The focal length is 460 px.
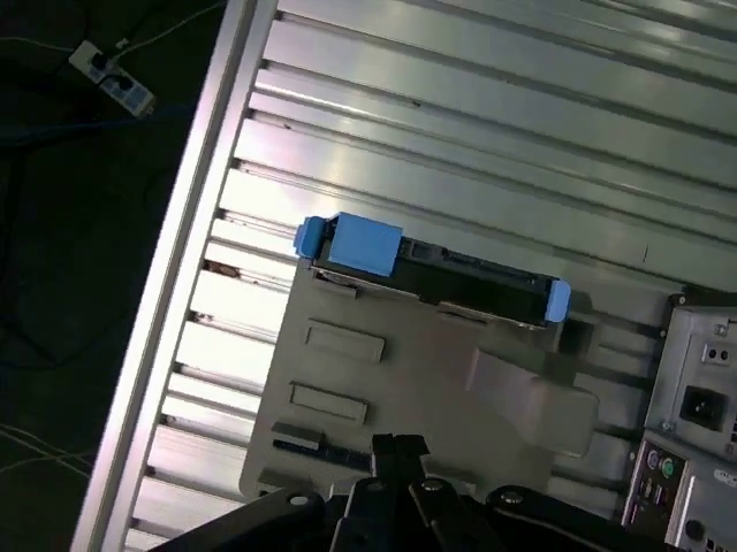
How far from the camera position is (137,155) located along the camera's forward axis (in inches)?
46.12

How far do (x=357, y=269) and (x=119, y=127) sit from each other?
1.239 metres

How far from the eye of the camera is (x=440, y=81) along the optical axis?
1.142 feet

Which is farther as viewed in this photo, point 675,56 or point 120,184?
point 120,184

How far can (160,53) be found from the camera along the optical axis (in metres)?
1.177

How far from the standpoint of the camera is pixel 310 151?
34.6cm

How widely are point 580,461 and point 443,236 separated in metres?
0.197

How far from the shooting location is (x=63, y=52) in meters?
1.166

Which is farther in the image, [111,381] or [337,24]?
[111,381]

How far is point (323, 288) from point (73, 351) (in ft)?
3.729

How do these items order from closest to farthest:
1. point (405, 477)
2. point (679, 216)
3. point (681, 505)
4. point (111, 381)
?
1. point (405, 477)
2. point (681, 505)
3. point (679, 216)
4. point (111, 381)

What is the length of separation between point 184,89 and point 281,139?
1.004 m

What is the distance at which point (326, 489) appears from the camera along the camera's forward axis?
0.326m

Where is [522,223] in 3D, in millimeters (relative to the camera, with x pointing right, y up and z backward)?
(118, 43, -344)

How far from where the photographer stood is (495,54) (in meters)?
0.348

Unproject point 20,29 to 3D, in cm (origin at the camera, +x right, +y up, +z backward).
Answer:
(-88.9, 64.8, -116.5)

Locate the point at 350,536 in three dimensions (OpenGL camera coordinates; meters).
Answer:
(-0.003, -0.050, -0.088)

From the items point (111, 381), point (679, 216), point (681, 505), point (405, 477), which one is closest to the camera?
point (405, 477)

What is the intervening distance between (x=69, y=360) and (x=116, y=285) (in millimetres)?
227

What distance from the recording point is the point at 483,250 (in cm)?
34.3

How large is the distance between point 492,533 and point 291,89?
334mm

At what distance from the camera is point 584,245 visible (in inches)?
13.51

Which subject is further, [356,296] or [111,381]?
[111,381]
